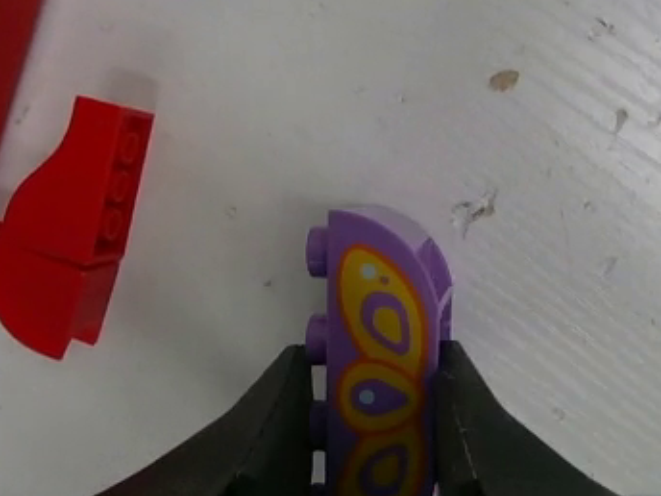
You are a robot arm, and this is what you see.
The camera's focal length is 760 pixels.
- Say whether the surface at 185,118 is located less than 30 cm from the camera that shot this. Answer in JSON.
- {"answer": true}
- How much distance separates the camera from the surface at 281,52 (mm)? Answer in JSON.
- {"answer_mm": 158}
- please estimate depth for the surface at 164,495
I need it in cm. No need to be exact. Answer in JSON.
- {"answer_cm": 8}
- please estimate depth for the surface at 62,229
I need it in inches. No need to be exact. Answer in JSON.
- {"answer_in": 6}
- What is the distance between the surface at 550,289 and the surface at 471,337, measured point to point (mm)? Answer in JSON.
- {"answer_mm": 19}
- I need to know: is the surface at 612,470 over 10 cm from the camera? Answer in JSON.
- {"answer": true}
